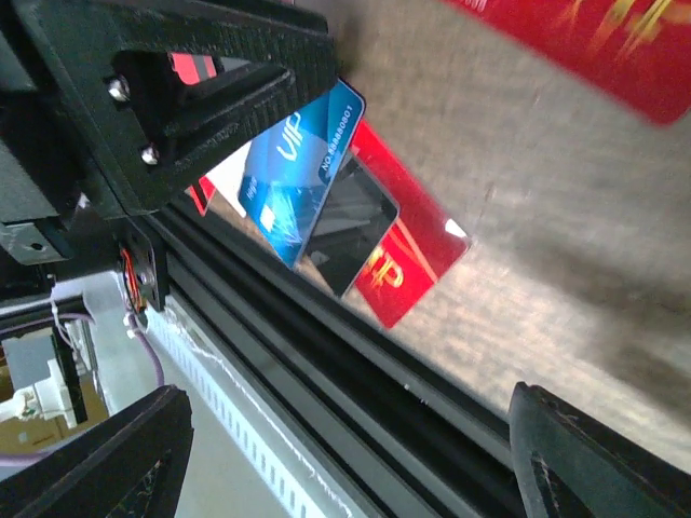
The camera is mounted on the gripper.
In the left-right direction, the red card at (629, 45) is displaced from the claw by 2.2 inches to the right.
In camera coordinates, the red card at (629, 45) has a depth of 3.4 inches.
In the wrist camera image, pointing straight at the red card at (629, 45) requires the gripper to move up.
In the gripper's forward direction, the gap from the tips to the blue VIP card at (294, 159) measures 4.2 inches.
